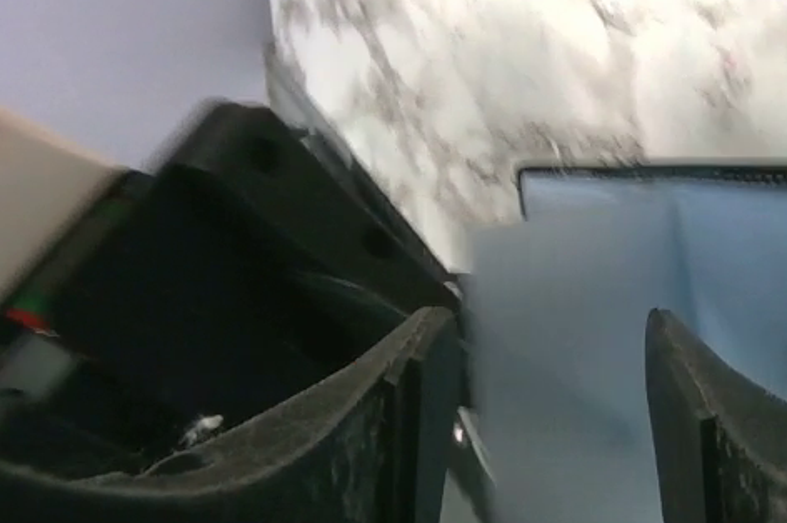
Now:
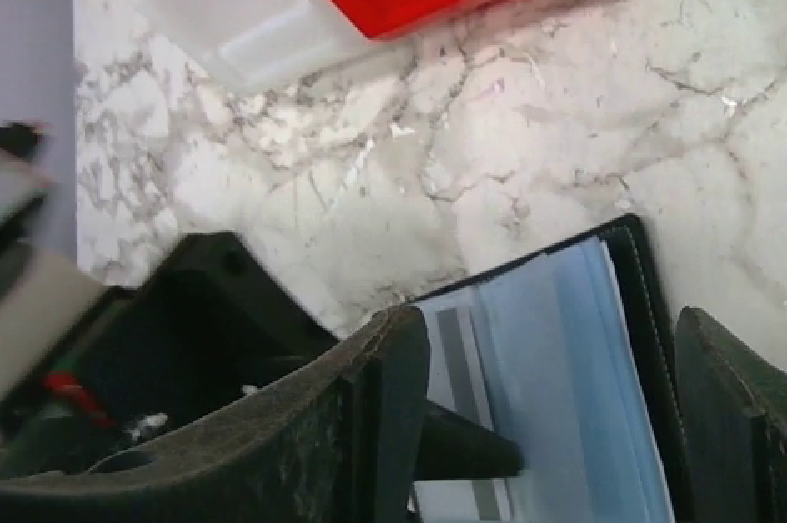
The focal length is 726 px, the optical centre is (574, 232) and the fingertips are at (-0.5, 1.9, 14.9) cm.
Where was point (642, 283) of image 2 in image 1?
out of view
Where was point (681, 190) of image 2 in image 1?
out of view
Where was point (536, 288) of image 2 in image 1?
[738, 240]
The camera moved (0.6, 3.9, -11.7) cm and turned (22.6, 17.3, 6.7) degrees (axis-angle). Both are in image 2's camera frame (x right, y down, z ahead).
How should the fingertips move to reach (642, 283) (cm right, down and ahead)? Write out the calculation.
Same point in image 1: out of view, so can't triangulate
Depth by eye ≈ 23.5 cm
Right of the camera = (x - centre x) · depth / focal length = (642 - 574) · 23.5 / 726 = 2.2 cm
Down from the camera = (y - centre y) · depth / focal length = (283 - 232) · 23.5 / 726 = 1.7 cm
Offset = (right, down, depth) - fingertips = (2.2, 1.7, 23.5) - (-0.5, 1.9, 14.9) = (2.7, -0.2, 8.6) cm
If I closed now, would that point be between the fingertips? no
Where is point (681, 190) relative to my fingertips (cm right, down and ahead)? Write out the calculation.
Same point in image 1: out of view, so can't triangulate
Depth by eye ≈ 23.3 cm
Right of the camera = (x - centre x) · depth / focal length = (681 - 574) · 23.3 / 726 = 3.4 cm
Down from the camera = (y - centre y) · depth / focal length = (190 - 232) · 23.3 / 726 = -1.3 cm
Offset = (right, down, depth) - fingertips = (3.4, -1.3, 23.3) - (-0.5, 1.9, 14.9) = (3.9, -3.2, 8.4) cm
If I closed now, would that point be between the fingertips? no
